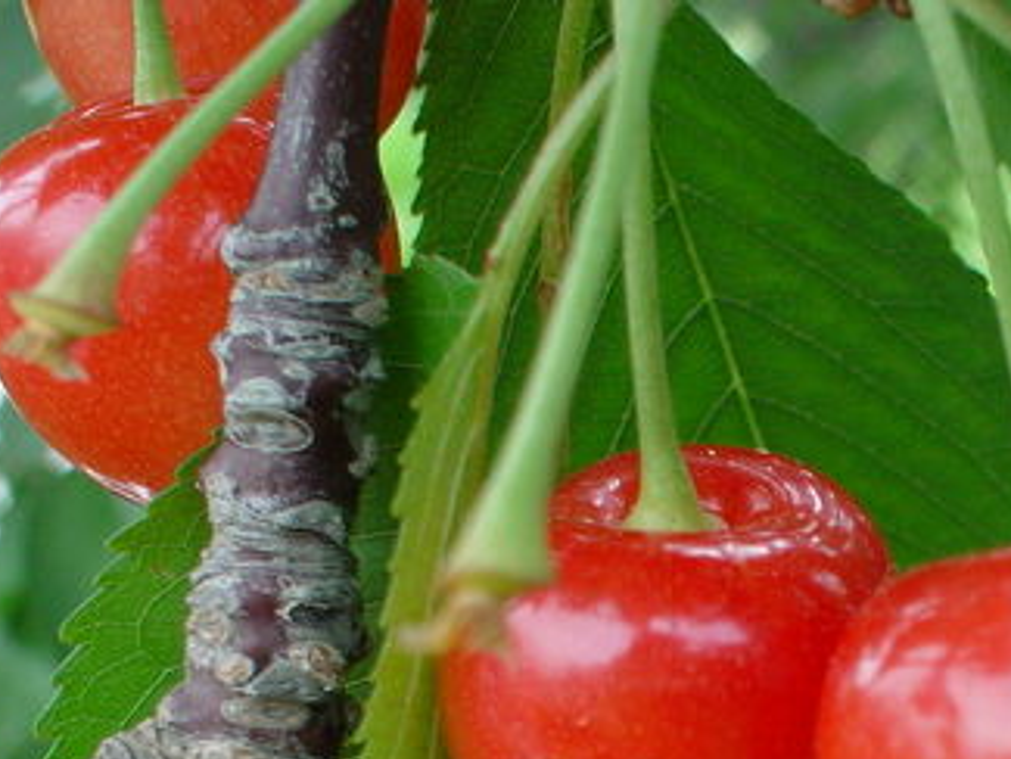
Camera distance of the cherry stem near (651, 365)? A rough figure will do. Around 6 inches
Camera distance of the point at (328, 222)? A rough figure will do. Around 6 inches
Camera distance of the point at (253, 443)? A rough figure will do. Around 6 inches
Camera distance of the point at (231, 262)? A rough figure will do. Around 6 inches
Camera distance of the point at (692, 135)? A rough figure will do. Around 7 inches
